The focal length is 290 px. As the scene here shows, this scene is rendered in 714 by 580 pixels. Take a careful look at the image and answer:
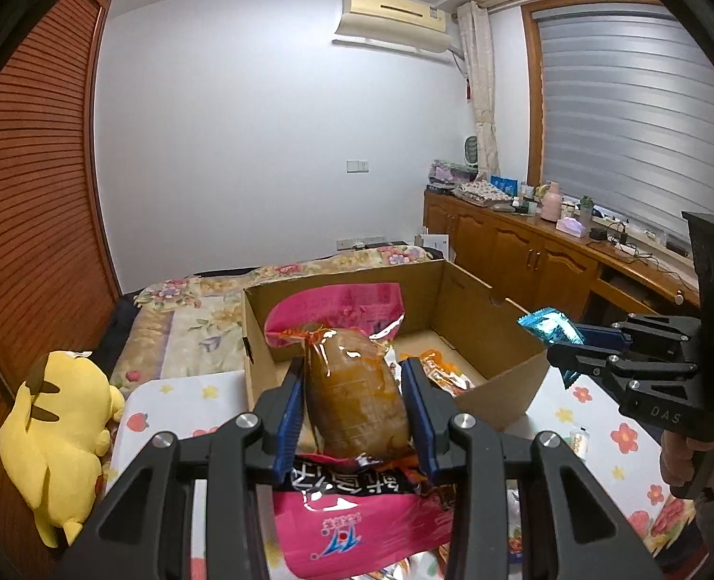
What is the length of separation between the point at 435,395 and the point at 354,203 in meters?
2.17

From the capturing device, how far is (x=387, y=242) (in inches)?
94.11

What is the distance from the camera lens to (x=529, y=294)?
1.45 metres

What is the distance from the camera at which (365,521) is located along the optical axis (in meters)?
0.07

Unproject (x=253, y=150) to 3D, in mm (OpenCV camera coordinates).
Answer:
(-694, -937, 1709)

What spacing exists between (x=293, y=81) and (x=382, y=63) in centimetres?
69.0

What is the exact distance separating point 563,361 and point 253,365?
9.68 inches

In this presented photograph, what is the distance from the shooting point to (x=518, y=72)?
1.40 meters

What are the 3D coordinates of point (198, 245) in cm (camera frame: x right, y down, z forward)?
(-113.4, -31.7, 184.5)

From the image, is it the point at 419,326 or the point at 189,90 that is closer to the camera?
the point at 419,326

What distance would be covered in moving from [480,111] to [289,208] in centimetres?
160.4

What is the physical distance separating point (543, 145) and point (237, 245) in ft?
7.57

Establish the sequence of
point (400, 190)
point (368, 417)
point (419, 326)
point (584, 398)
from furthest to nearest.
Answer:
point (400, 190) → point (419, 326) → point (584, 398) → point (368, 417)

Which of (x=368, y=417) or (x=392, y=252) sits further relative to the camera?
(x=392, y=252)

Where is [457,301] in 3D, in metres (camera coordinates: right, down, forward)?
(0.152, 0.017, 0.421)

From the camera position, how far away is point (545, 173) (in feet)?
5.21

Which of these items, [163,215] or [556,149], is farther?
[163,215]

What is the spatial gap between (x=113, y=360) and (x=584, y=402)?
1.08 metres

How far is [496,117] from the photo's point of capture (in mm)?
1768

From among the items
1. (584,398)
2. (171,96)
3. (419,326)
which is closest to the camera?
(584,398)

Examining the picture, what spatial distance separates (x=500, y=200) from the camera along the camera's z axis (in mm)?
1672

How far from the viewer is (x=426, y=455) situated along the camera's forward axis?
0.07 meters

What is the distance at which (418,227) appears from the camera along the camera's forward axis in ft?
8.00
